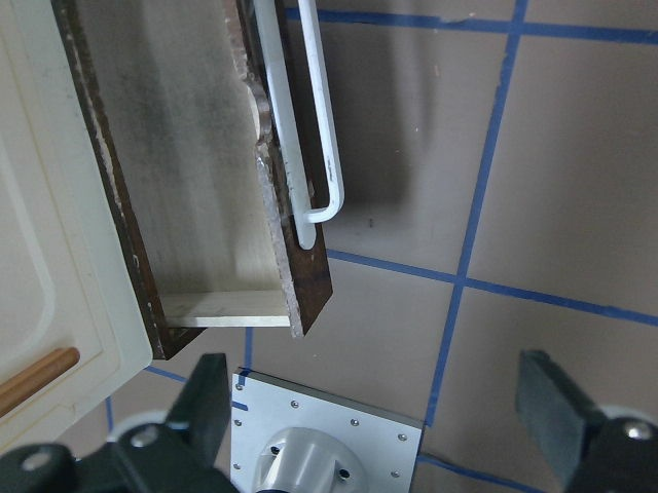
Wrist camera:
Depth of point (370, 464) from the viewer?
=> Around 58.9 cm.
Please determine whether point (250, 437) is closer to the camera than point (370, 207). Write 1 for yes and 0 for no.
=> 0
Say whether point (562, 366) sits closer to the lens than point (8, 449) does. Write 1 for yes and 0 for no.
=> 0
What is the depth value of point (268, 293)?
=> It's 38.5 cm away.
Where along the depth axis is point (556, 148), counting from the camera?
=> Somewhere near 42.3 cm.
